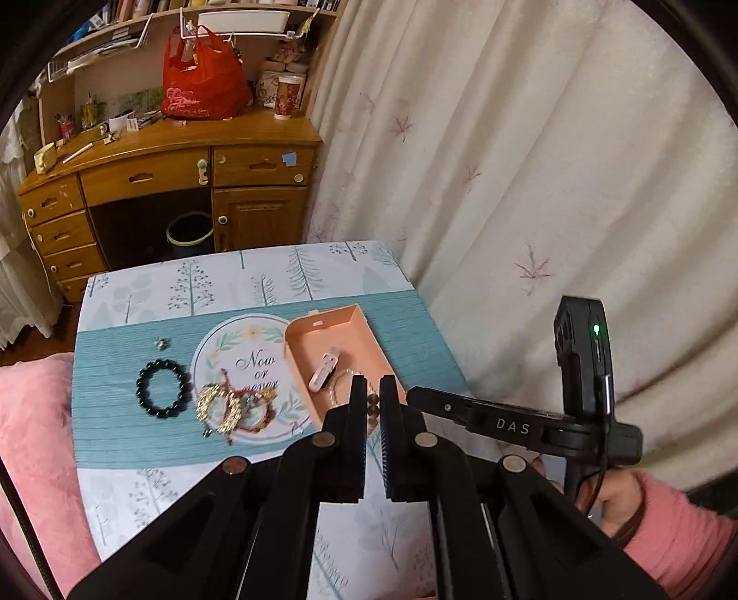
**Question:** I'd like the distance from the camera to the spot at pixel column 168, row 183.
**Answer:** Looks like 66.9 cm.

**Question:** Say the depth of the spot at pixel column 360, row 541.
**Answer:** I'd estimate 28.3 cm.

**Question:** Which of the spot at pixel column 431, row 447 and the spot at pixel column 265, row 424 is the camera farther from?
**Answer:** The spot at pixel column 265, row 424 is deeper.

